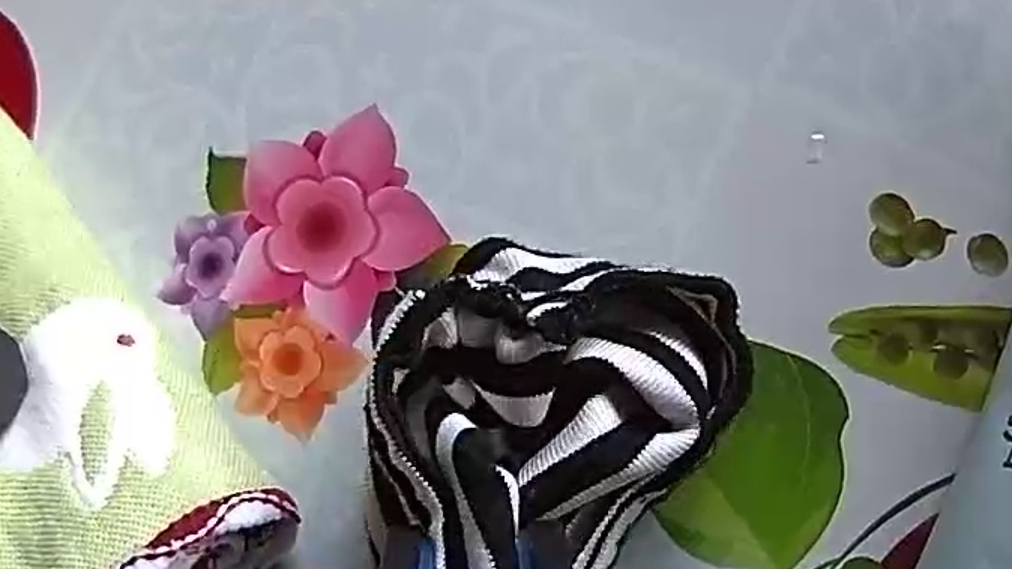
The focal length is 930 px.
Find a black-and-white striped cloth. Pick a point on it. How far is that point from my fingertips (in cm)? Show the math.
Where the fingertips would meet: at (470, 567), depth ≈ 12.9 cm
Black-and-white striped cloth: at (556, 376), depth ≈ 11.9 cm
Ahead = object depth - fingertip depth = 11.9 - 12.9 = -1.0 cm
Right of the fingertips ≈ 1.1 cm
Down from the fingertips ≈ -2.8 cm
Distance = √(ahead² + right² + down²) = √((-1.0)² + 1.1² + (-2.8)²) = 3.2 cm
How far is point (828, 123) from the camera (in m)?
0.147
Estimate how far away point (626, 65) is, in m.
0.155
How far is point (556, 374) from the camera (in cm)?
11.9
